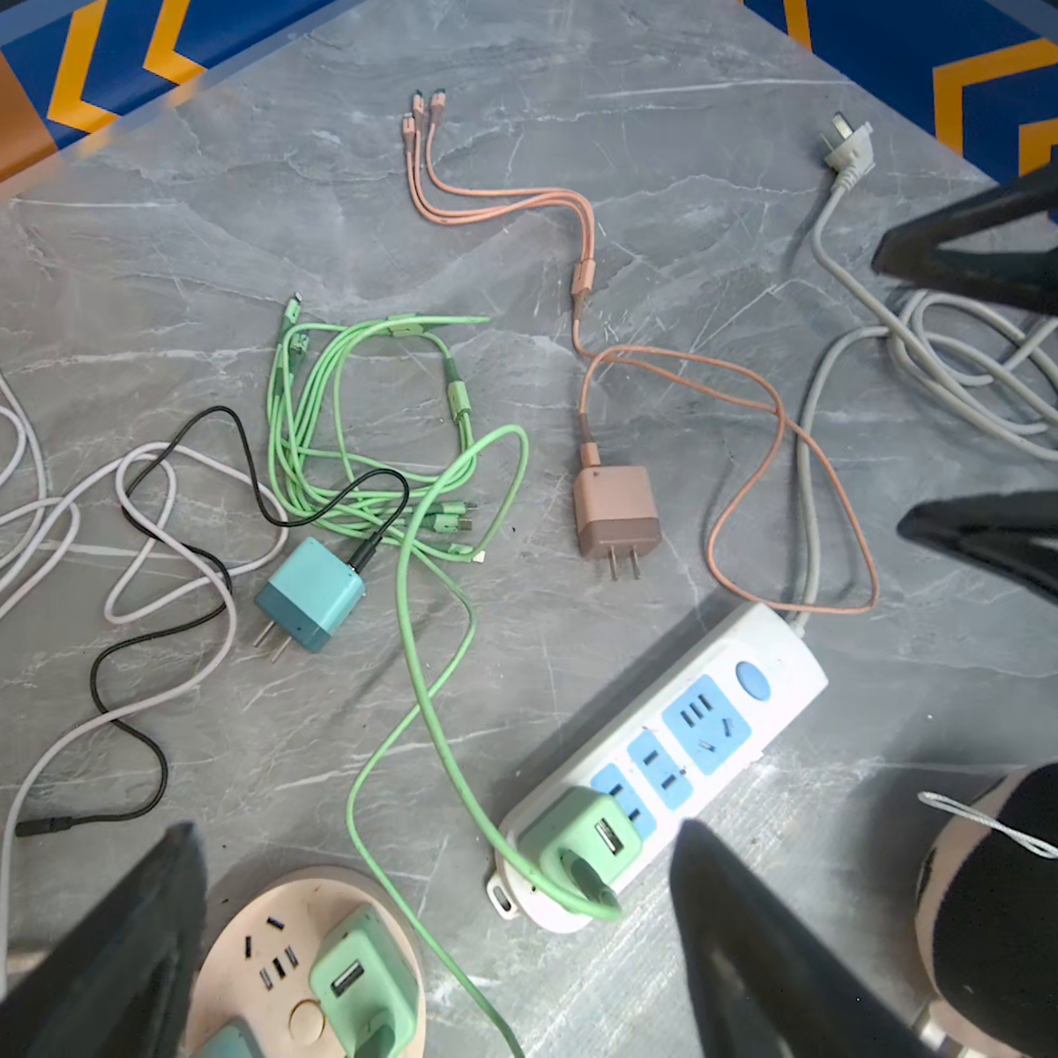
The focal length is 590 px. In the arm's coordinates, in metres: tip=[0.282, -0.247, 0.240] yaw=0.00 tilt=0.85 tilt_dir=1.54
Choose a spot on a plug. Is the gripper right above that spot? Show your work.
Plug: pixel (617, 523)
Spot straight below the gripper: (420, 802)
Error right in the image ≈ 0.109 m
Error up in the image ≈ 0.132 m
Image right, in the arm's axes = (cos(yaw), sin(yaw)) = (cos(0.00), sin(0.00)) = (1.000, 0.000)
Image up, in the arm's axes = (-sin(yaw), cos(yaw)) = (0.000, 1.000)
Move = error right * image right + error up * image up = 0.109 * (1.000, 0.000) + 0.132 * (0.000, 1.000) = (0.109, 0.132) m
Target = tip + move = (0.282, -0.247) + (0.109, 0.132) = (0.391, -0.115) m
Length of the move = sqrt(0.109^2 + 0.132^2) = 0.171 m
Lined up (within 0.02 m)? 0.171 >= 0.02, so no
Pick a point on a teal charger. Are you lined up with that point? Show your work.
Teal charger: pixel (312, 592)
Spot straight below the gripper: (420, 802)
Error right in the image ≈ -0.057 m
Error up in the image ≈ 0.095 m
Image right, in the arm's axes = (cos(yaw), sin(yaw)) = (cos(0.00), sin(0.00)) = (1.000, 0.000)
Image up, in the arm's axes = (-sin(yaw), cos(yaw)) = (0.000, 1.000)
Move = error right * image right + error up * image up = -0.057 * (1.000, 0.000) + 0.095 * (0.000, 1.000) = (-0.057, 0.095) m
Target = tip + move = (0.282, -0.247) + (-0.057, 0.095) = (0.225, -0.152) m
Length of the move = sqrt((-0.057)^2 + 0.095^2) = 0.111 m
Lined up (within 0.02 m)? 0.111 >= 0.02, so no
